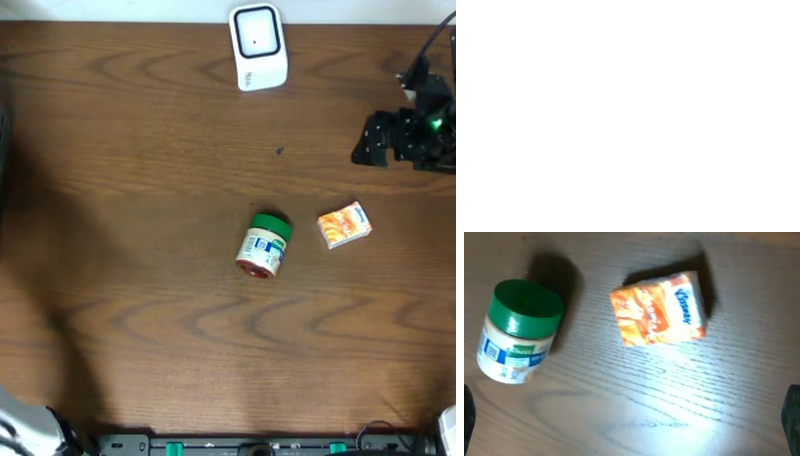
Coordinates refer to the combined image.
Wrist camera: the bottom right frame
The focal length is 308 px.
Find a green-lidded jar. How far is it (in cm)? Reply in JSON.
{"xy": [519, 331], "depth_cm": 26.8}
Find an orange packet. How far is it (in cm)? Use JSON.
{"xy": [660, 309], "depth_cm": 24.4}
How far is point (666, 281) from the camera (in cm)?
23.8
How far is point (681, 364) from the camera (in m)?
0.29
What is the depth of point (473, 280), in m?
0.35
